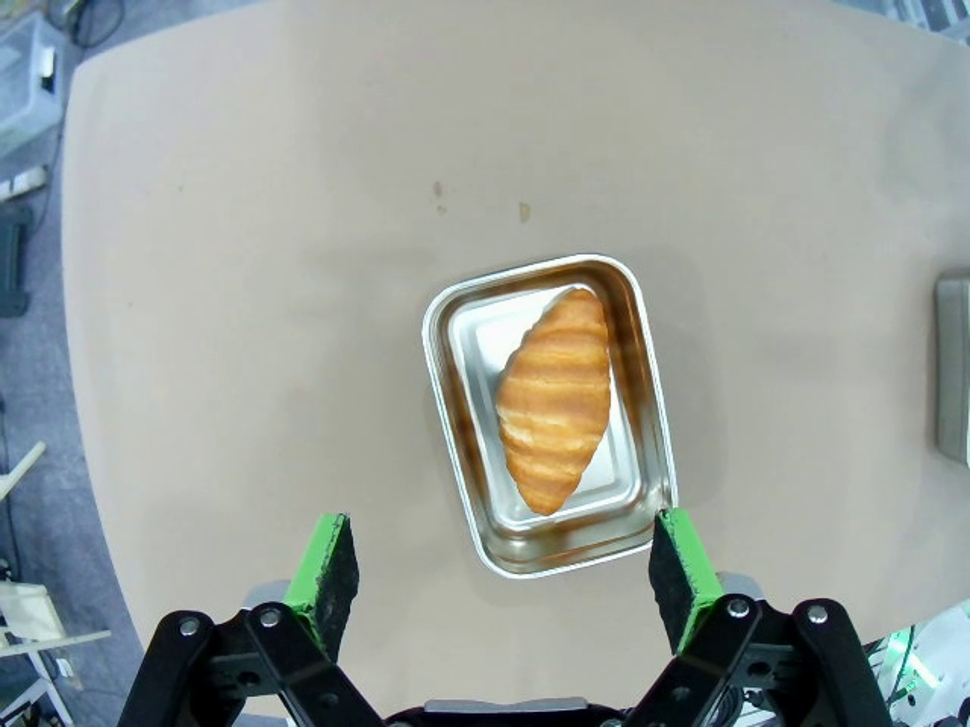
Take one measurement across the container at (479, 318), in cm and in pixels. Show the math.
Real size ≈ 20.4 cm
Edges: (519, 266), (588, 564)
Apparent size = √((588 - 519)² + (564 - 266)²) = 306 px
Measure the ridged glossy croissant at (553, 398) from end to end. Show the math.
Real size ≈ 13.1 cm
Edges: (553, 305), (553, 511)
Apparent size = 511 - 305 = 206 px
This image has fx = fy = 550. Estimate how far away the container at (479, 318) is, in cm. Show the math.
Distance from the camera = focal length · real size / apparent size = 550 · 20.4 / 306 = 36.7 cm
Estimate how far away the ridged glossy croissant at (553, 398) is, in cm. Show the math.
Distance from the camera = focal length · real size / apparent size = 550 · 13.1 / 206 = 35.0 cm
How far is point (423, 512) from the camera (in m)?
0.373
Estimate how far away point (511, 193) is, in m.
0.344
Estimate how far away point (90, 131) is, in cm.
33.5
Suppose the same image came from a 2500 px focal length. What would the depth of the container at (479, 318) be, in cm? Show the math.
Distance from the camera = focal length · real size / apparent size = 2500 · 20.4 / 306 = 166.7 cm
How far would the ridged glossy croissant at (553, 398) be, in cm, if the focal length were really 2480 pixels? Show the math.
Distance from the camera = focal length · real size / apparent size = 2480 · 13.1 / 206 = 157.7 cm
